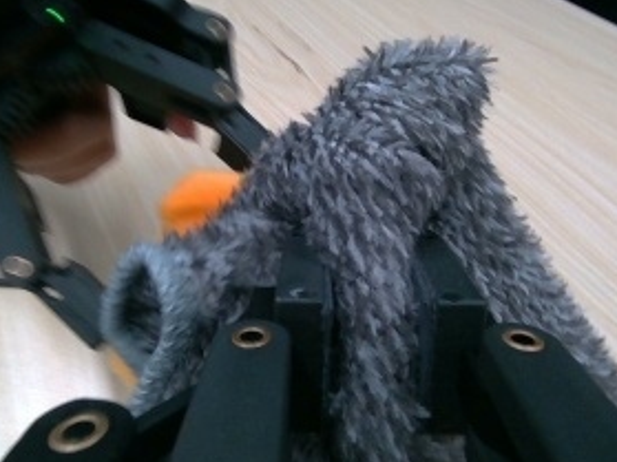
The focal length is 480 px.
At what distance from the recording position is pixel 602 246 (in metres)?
0.28

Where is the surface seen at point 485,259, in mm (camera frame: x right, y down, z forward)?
(35, 6, 94)

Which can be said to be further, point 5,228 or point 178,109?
point 178,109

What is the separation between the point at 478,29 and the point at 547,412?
47.3 centimetres

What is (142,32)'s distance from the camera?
0.518 feet

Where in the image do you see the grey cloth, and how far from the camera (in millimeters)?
[385,160], 85 millimeters

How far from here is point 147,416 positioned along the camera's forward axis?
0.07 m

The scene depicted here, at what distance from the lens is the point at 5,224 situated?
12.6cm

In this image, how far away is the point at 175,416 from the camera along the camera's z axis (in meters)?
0.07

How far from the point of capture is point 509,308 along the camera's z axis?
9.3 centimetres

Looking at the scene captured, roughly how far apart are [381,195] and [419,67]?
0.087 ft

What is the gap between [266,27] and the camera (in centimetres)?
43.4

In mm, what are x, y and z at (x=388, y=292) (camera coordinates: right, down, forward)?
(13, 10, 81)

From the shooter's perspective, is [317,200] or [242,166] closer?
[317,200]

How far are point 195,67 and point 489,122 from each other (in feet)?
0.88

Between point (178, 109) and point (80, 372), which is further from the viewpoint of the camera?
point (80, 372)

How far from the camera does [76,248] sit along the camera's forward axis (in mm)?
254

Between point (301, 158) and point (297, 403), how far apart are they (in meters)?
0.04
